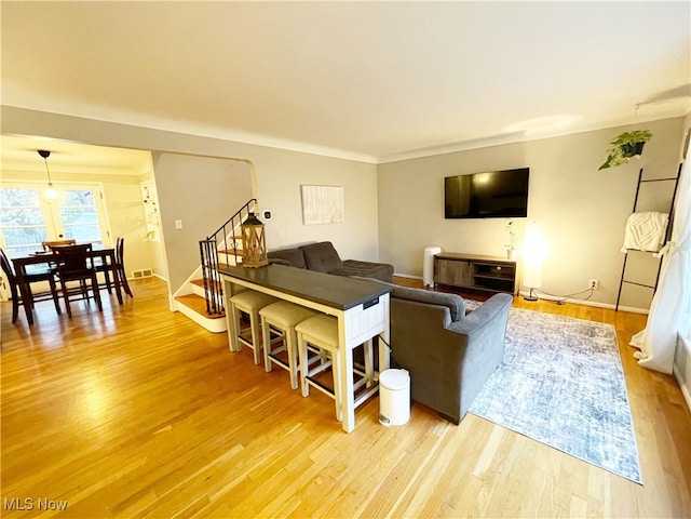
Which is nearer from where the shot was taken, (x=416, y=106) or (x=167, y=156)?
(x=416, y=106)

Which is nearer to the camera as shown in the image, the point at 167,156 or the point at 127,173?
the point at 167,156

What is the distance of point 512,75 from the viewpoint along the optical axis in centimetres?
221

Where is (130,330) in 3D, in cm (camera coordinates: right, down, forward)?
(-272, 89, 357)

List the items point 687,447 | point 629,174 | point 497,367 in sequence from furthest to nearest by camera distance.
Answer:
point 629,174 → point 497,367 → point 687,447

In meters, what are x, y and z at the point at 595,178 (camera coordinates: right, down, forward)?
(3.24, -1.04, 3.67)

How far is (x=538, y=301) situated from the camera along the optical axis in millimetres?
4184

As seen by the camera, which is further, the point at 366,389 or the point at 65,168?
the point at 65,168

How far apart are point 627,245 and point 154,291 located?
721cm

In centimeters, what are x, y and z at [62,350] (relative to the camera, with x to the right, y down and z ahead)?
(-307, 99, 306)

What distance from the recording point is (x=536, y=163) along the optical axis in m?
4.07

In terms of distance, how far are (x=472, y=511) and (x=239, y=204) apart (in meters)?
5.12

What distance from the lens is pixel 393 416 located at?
1.90 meters

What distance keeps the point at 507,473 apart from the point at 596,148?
4.04 m

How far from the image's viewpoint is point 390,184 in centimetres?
570

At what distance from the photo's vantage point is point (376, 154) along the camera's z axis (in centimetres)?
538

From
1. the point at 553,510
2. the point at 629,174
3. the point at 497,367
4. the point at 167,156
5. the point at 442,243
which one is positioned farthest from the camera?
the point at 442,243

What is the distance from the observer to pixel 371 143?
14.5 feet

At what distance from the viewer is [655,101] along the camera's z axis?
279 cm

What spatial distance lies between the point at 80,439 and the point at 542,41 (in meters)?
3.91

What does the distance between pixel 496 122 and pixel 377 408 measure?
3.50 meters

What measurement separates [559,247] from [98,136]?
223 inches

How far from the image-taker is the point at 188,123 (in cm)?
311
